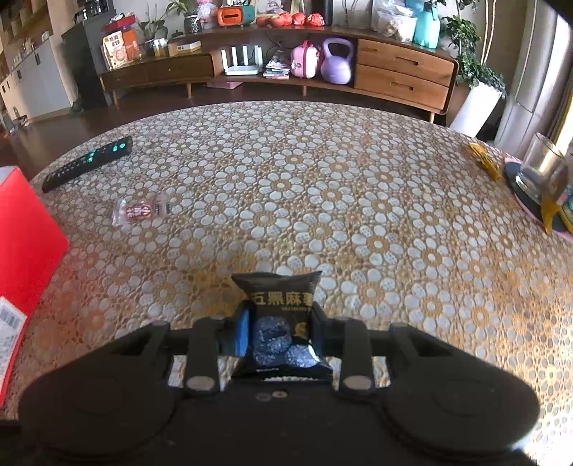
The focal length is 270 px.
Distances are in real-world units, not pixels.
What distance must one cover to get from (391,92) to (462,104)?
0.407m

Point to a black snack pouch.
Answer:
(281, 319)

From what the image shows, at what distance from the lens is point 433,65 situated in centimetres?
93.1

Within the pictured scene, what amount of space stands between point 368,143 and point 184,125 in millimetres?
258

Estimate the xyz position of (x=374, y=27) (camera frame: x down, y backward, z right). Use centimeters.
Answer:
(-124.2, -107.5, 53.7)

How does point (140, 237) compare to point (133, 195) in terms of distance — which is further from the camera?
point (133, 195)

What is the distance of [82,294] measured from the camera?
187 millimetres

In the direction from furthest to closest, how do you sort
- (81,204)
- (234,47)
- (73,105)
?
(73,105)
(234,47)
(81,204)

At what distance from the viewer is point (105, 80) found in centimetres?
155.8

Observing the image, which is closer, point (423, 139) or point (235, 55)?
point (423, 139)

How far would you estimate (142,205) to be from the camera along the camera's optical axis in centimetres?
23.1

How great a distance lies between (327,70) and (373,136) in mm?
1193

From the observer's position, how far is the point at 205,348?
0.240 ft

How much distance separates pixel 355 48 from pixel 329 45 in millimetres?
152

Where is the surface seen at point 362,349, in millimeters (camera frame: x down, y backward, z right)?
(31, -72, 24)

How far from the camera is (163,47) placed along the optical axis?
4.463ft

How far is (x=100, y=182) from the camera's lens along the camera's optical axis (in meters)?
0.283

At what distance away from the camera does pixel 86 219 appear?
0.242 meters
